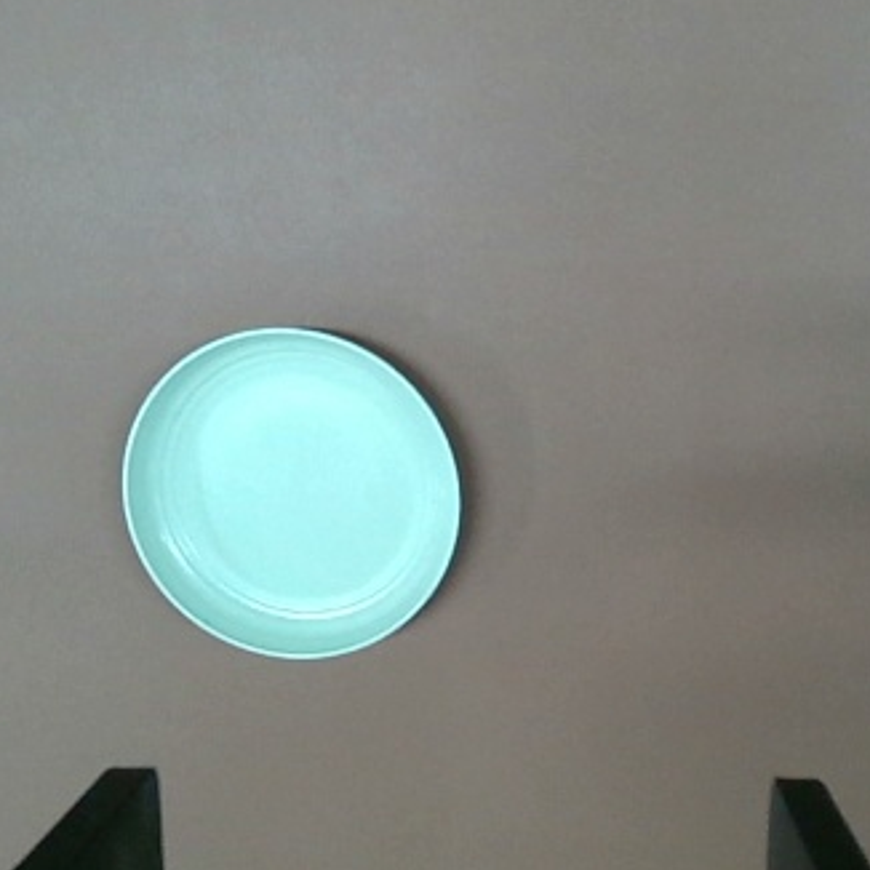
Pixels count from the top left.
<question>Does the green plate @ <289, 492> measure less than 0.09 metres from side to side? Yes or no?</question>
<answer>no</answer>
